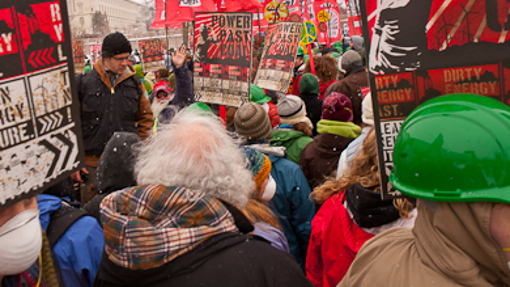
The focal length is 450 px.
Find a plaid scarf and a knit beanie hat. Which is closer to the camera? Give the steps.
Plaid scarf: pixel (158, 224), depth ≈ 110.7 cm
Knit beanie hat: pixel (258, 165), depth ≈ 176.2 cm
Depths: 110.7 < 176.2
Closer to the camera: plaid scarf
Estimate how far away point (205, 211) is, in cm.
113.9
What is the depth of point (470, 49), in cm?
121.8
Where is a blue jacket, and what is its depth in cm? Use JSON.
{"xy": [290, 201], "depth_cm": 215.1}
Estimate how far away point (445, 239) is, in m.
1.017
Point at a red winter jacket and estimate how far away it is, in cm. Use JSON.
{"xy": [332, 245], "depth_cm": 167.9}
